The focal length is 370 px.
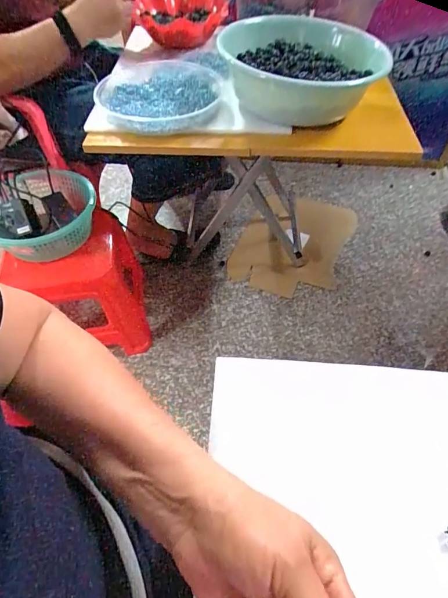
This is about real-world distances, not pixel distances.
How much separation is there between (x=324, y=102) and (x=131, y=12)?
2.348ft

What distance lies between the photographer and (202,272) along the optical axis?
3.871 feet

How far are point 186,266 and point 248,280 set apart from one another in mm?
209

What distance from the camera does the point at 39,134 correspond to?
865 mm

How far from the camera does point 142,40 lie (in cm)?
104.4

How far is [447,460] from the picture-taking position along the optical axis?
31.3cm

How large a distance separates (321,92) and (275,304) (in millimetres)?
571

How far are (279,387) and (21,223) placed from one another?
0.71 metres

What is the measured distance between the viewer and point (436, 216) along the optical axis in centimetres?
133.4

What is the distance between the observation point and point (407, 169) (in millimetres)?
1554

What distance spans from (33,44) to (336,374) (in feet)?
2.92

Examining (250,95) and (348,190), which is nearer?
(250,95)

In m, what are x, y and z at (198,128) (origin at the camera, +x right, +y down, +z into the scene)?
(-0.047, -0.317, 0.687)

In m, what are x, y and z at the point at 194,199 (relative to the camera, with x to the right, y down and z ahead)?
(-0.112, -0.374, 1.393)

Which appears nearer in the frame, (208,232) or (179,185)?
(179,185)

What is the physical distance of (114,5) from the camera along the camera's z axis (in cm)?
101.7

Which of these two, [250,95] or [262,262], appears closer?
[250,95]

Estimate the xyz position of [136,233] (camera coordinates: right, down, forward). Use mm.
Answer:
(-269, -200, 1135)

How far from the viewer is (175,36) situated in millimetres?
967

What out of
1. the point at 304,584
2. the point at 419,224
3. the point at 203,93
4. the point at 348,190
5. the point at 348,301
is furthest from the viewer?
the point at 348,190

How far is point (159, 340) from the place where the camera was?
0.99 metres

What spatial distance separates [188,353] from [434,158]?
129.0 cm

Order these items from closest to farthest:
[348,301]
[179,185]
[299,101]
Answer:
1. [299,101]
2. [179,185]
3. [348,301]
